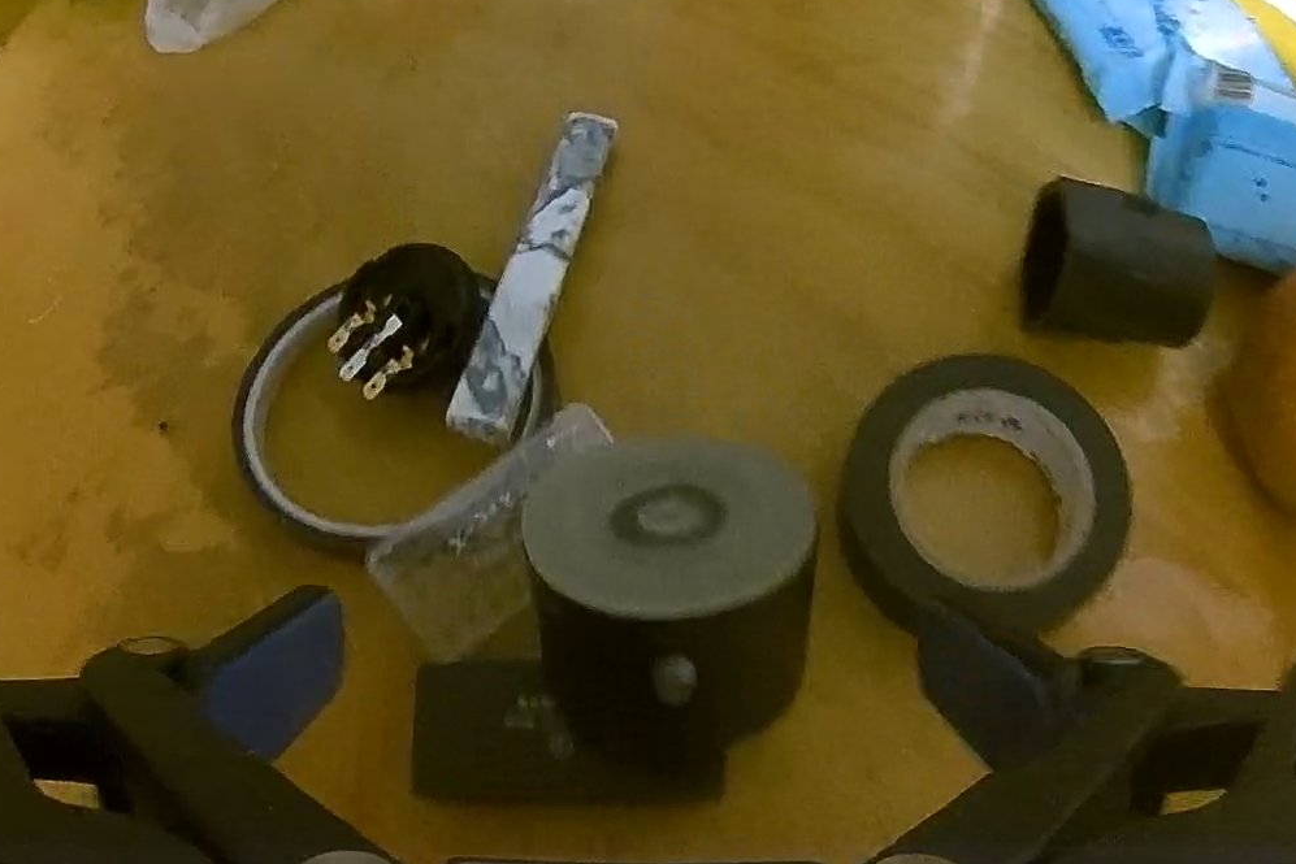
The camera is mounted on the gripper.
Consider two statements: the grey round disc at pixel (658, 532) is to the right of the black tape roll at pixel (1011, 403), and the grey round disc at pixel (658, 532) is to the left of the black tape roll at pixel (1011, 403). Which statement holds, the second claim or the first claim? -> The second claim.
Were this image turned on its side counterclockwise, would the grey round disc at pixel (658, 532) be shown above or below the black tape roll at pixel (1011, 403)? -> Below.
